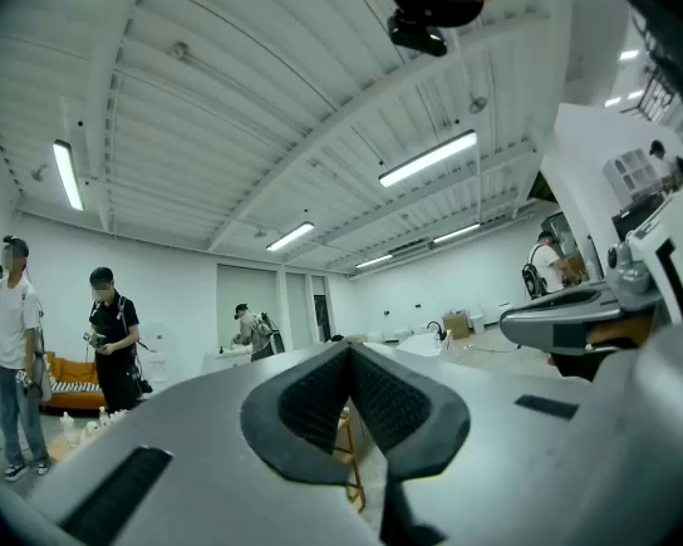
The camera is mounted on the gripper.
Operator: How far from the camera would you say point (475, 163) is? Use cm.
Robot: Somewhere near 216.5 centimetres.
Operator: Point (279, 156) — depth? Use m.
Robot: 1.742 metres or so.
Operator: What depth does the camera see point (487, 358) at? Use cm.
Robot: 248.0 centimetres, roughly.
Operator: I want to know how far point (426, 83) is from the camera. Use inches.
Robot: Somewhere near 42.6 inches.
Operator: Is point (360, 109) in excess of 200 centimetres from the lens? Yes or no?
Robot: No.
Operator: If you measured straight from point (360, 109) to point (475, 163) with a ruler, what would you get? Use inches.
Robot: It comes to 82.6 inches.
